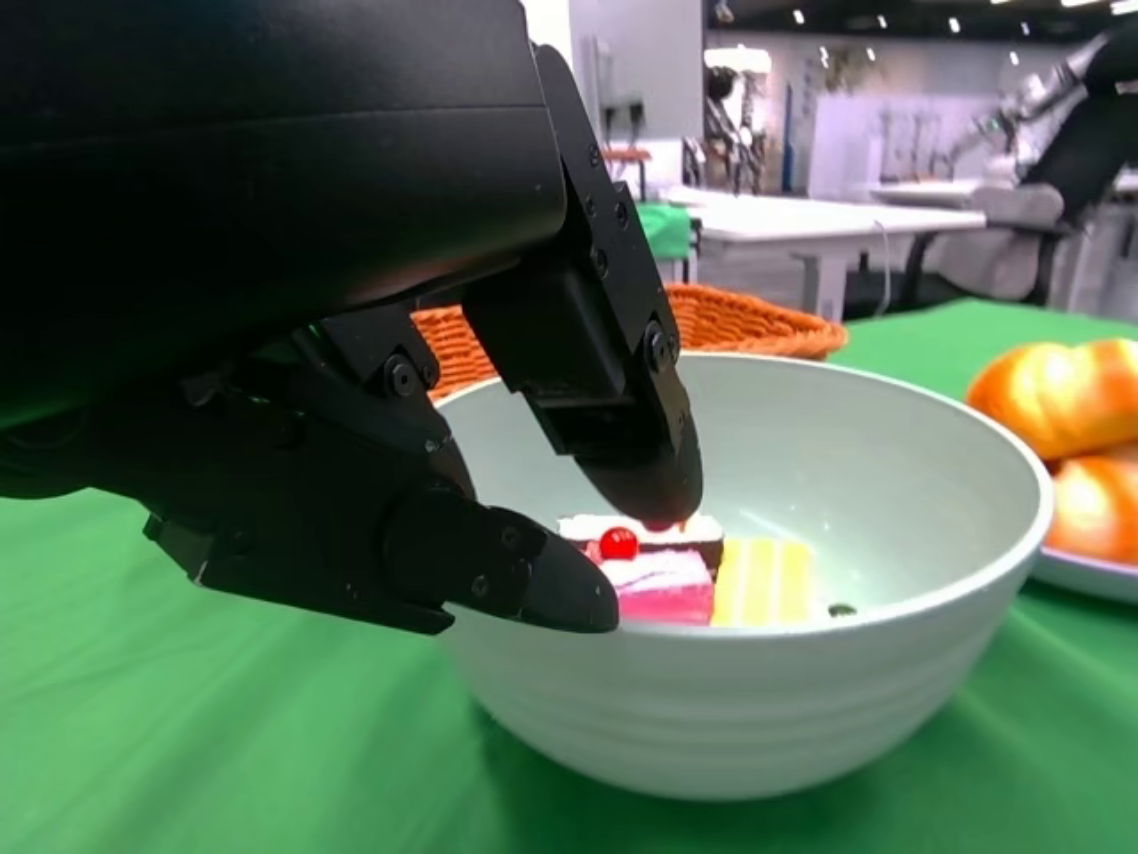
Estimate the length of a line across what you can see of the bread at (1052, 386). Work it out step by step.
Real size ~ 5.4 cm
Edge pixels: (1051, 345), (1056, 458)
Apparent size = sqrt((1056 - 1051)**2 + (458 - 345)**2) = 113 px
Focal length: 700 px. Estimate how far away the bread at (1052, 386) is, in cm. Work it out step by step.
Distance from the camera = focal length * real size / apparent size = 700 * 5.4 / 113 = 33.5 cm
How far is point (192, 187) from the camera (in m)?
0.056
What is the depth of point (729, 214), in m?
1.382
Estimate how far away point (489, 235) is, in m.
0.080
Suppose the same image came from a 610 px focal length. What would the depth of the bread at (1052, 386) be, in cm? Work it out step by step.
Distance from the camera = focal length * real size / apparent size = 610 * 5.4 / 113 = 29.2 cm
